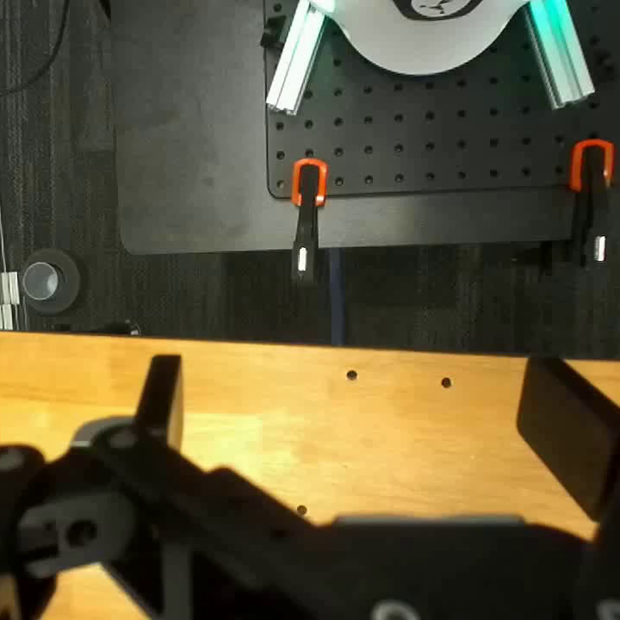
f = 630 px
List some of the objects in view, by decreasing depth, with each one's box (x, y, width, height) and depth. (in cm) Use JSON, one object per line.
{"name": "gray tape roll", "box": [21, 249, 62, 66], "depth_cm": 141.9}
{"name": "orange and black clamp", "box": [292, 158, 35, 127], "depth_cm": 56.3}
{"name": "orange and black clamp", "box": [566, 139, 49, 127], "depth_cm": 50.8}

